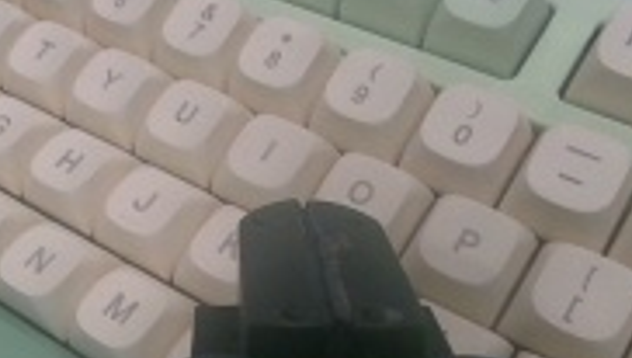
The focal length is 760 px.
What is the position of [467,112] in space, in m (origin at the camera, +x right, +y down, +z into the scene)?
(0.025, -0.011, 0.133)

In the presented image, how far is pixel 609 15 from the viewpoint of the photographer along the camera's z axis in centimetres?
15.1

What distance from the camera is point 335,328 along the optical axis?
0.07 metres

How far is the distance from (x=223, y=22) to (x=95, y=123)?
3.2cm

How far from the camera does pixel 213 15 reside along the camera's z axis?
0.15 metres

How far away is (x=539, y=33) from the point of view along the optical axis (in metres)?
0.15

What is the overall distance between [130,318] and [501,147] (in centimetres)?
6.7

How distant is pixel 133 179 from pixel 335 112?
38 millimetres

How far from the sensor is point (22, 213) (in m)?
0.14

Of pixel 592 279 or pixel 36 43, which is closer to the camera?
pixel 592 279

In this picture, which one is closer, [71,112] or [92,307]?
[92,307]

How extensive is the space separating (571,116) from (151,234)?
0.250ft

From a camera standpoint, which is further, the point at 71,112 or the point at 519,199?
the point at 71,112

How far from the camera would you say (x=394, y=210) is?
12.6 cm

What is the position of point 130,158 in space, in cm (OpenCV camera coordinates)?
(-3.5, -0.4, 14.2)

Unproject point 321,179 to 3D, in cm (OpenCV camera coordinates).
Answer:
(0.1, 0.0, 13.3)

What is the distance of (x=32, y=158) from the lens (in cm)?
14.1

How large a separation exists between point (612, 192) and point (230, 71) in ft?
0.23

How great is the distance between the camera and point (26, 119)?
0.480 feet

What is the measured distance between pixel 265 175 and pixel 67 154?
0.04 meters

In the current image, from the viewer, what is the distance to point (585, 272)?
0.12m
